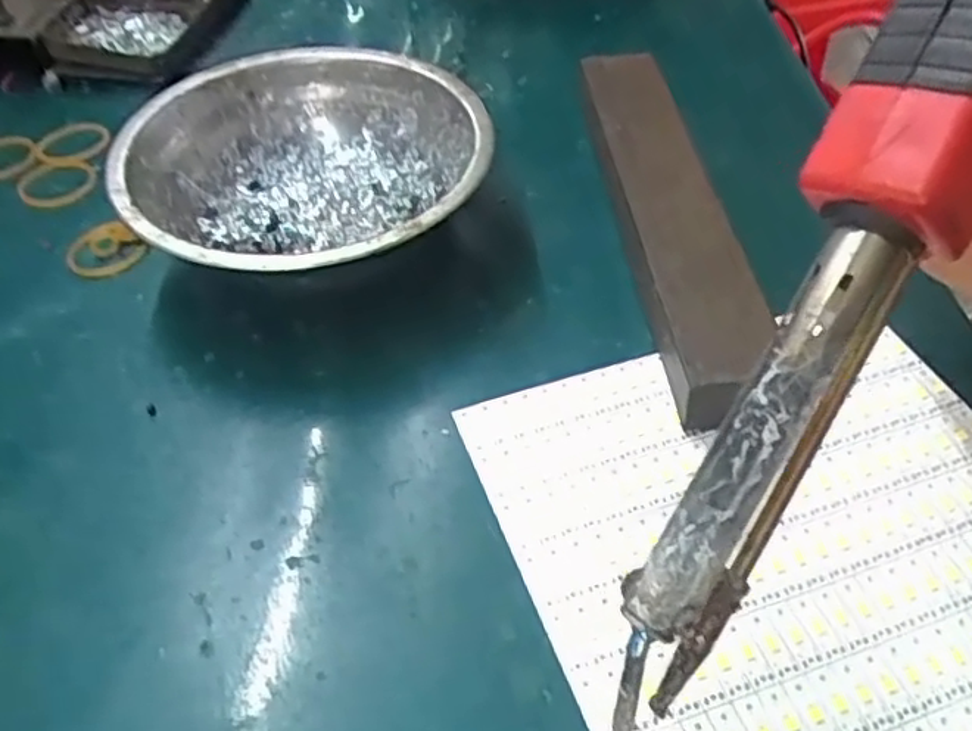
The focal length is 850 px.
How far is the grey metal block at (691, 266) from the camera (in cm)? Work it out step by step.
Edge pixels: (592, 56), (715, 427)
Real size ≈ 13.9 cm
Apparent size = √((715 - 592)² + (427 - 56)²) = 391 px
Distance = focal length × real size / apparent size = 850 × 13.9 / 391 = 30.2 cm
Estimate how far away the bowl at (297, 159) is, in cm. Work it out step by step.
Edge pixels: (108, 201), (494, 125)
Real size ≈ 14.0 cm
Apparent size = √((494 - 108)² + (201 - 125)²) = 393 px
Distance = focal length × real size / apparent size = 850 × 14.0 / 393 = 30.3 cm
